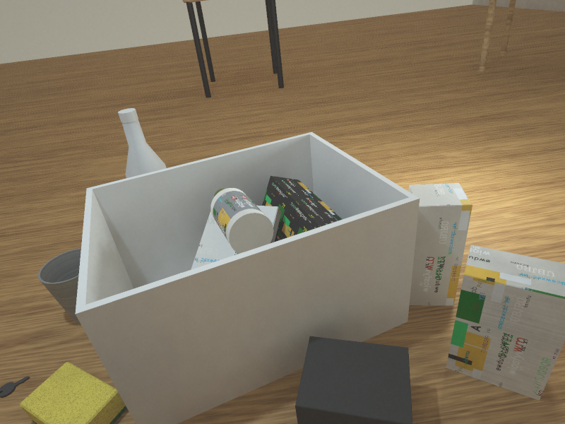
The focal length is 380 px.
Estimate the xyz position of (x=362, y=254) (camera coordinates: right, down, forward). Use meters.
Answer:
(0.101, 0.054, 0.474)

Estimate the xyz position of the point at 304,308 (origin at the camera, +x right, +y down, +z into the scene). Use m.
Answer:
(0.027, 0.122, 0.476)

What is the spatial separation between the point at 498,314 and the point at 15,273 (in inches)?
35.13

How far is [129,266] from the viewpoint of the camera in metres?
0.679

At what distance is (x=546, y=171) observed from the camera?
0.932 metres

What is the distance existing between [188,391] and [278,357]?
0.119m

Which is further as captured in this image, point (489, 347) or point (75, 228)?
point (75, 228)

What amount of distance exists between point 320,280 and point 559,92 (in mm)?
1489

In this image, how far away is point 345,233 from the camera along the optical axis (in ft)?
1.462

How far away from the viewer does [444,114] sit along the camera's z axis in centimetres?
135.2

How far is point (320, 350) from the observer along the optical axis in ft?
1.510

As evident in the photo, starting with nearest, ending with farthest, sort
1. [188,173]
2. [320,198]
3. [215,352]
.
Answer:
[215,352] → [188,173] → [320,198]

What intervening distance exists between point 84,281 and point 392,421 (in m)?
0.348

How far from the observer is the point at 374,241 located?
47.1cm

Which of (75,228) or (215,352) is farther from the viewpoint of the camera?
(75,228)

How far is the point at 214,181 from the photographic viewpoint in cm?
66.9

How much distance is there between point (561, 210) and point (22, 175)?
1.551 m

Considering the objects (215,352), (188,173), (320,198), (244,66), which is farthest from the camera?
(244,66)

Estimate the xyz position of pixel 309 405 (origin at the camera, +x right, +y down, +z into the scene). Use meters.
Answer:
(0.029, 0.207, 0.402)

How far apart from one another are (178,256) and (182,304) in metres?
0.322

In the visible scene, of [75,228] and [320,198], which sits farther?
[75,228]

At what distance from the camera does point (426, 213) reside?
516 mm

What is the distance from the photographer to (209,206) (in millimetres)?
687
